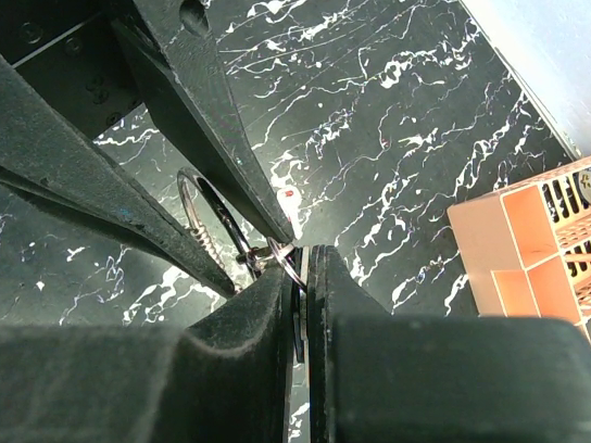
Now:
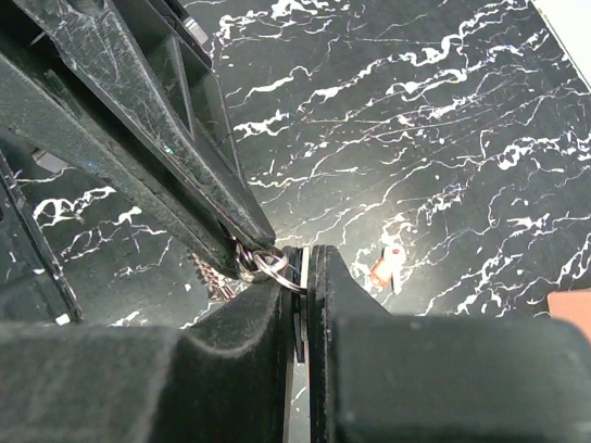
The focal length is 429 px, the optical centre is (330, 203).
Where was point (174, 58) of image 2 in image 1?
out of view
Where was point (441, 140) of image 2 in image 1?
[318, 64]
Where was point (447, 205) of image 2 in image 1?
[335, 134]
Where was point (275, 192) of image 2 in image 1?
[133, 149]
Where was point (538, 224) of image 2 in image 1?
[428, 140]
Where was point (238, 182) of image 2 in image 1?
moved
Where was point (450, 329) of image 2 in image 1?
on the gripper
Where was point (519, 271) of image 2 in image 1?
[418, 191]
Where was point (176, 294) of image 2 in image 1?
[26, 298]
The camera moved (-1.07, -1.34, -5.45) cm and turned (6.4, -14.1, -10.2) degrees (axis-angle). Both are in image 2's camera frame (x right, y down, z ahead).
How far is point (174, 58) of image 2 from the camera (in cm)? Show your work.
In image 1: out of view, so can't triangulate
Estimated depth ≈ 14.0 cm
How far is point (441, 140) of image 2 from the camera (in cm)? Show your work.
In image 1: (318, 64)
Lens distortion: small
Corrected for the turn = (318, 64) rotated by (-6.4, 14.1, 10.2) degrees = (444, 121)
Parallax in y = 121 − 140 = -19 px
Pixels from centre = 121 − 203 = -82 px
Depth = (focal length × move down − pixels from centre × move ahead) / parallax = (429 × (-1.34) − (-82) × (-5.45)) / (-19) = (-574.86 − 446.9) / (-19) = -1021.76 / (-19) = 53.8 cm
